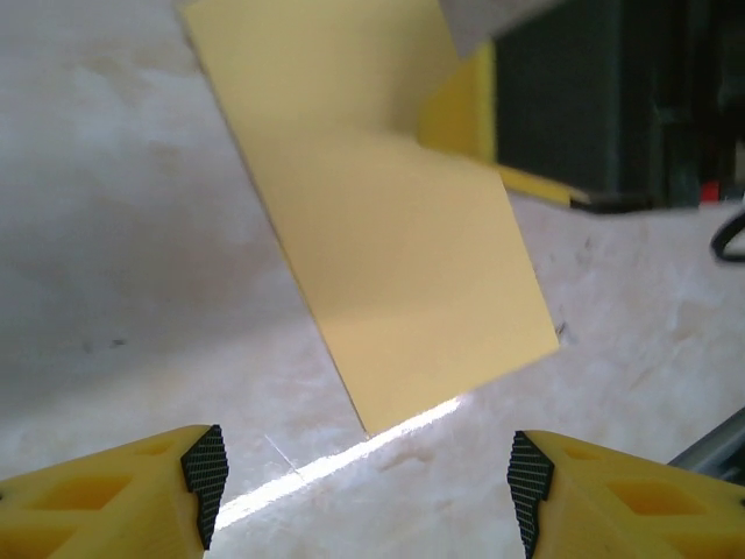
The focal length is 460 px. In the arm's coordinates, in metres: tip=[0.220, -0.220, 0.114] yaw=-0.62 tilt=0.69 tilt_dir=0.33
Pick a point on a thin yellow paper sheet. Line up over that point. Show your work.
Thin yellow paper sheet: pixel (399, 235)
Going straight down, the gripper lands at: (260, 387)
Offset right in the picture ≈ 0.051 m
Offset up in the picture ≈ 0.062 m
Picture right, in the arm's axes = (cos(yaw), sin(yaw)) = (cos(-0.62), sin(-0.62)) = (0.814, -0.581)
Picture up, in the arm's axes = (-sin(yaw), cos(yaw)) = (0.581, 0.814)
Move = offset right · picture right + offset up · picture up = 0.051 · (0.814, -0.581) + 0.062 · (0.581, 0.814) = (0.078, 0.021) m
New position = tip + move = (0.220, -0.220) + (0.078, 0.021) = (0.298, -0.199) m
Length of the move = √(0.078² + 0.021²) = 0.081 m
Already lined up (within 0.02 m)? 0.081 ≥ 0.02, so no
